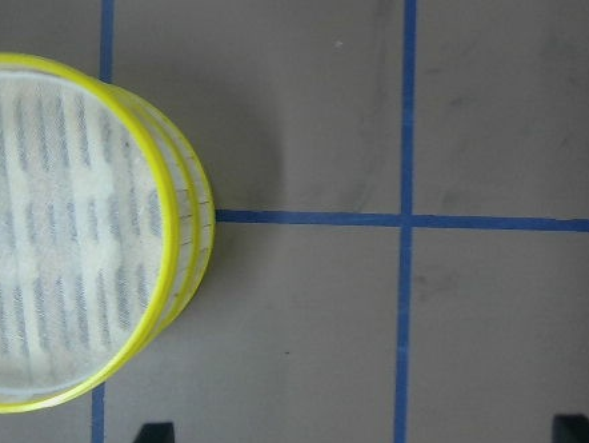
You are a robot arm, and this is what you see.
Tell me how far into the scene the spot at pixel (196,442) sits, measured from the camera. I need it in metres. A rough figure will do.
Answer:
0.51 metres.
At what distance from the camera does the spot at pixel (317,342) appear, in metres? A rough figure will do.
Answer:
0.50 metres.
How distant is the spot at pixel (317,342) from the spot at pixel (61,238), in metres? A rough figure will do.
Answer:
0.21 metres.
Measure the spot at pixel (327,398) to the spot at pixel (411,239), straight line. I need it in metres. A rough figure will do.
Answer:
0.15 metres.
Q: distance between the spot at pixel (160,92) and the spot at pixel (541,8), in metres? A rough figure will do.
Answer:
0.31 metres.
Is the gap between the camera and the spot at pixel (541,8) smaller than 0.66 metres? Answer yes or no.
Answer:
Yes.
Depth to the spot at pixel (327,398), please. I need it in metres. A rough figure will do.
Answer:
0.51 metres.
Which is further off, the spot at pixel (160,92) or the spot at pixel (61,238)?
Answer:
The spot at pixel (160,92).
